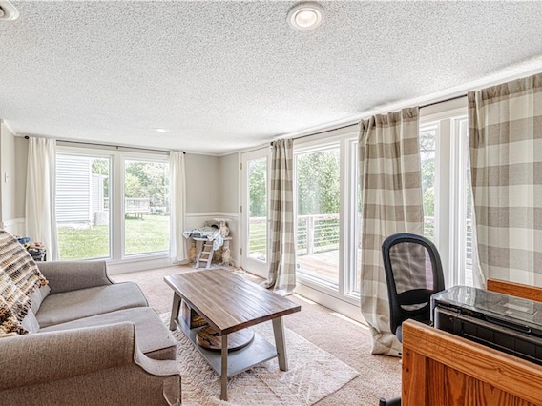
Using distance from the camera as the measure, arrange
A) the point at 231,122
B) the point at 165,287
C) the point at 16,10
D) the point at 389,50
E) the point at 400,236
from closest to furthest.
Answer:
the point at 16,10, the point at 389,50, the point at 400,236, the point at 231,122, the point at 165,287

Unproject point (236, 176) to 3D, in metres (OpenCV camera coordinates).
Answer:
(-0.63, -0.47, 4.96)

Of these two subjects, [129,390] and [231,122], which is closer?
[129,390]

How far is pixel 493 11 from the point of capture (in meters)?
1.18

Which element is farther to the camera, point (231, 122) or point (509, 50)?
point (231, 122)

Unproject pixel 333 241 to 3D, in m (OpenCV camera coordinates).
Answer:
(0.76, 0.47, 3.33)

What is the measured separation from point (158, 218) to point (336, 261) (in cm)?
325

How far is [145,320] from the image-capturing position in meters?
1.81

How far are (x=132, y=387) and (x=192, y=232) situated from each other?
12.1ft

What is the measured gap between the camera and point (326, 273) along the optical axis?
3479mm

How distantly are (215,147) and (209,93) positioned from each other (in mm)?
2493

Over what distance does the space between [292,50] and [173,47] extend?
2.13 feet

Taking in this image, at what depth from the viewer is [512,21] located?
1.24 meters

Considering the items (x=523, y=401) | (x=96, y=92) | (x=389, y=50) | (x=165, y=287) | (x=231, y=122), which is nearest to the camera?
(x=523, y=401)

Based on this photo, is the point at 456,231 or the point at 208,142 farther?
the point at 208,142

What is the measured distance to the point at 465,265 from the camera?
219cm

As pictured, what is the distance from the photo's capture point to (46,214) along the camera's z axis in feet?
12.5

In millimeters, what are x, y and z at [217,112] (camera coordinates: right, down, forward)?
(-528, -884, 2696)

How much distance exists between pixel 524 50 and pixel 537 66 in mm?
316

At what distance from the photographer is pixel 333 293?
3192 millimetres

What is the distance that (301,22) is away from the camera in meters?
1.25

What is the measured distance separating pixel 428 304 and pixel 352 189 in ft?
5.01

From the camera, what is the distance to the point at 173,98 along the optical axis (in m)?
2.30
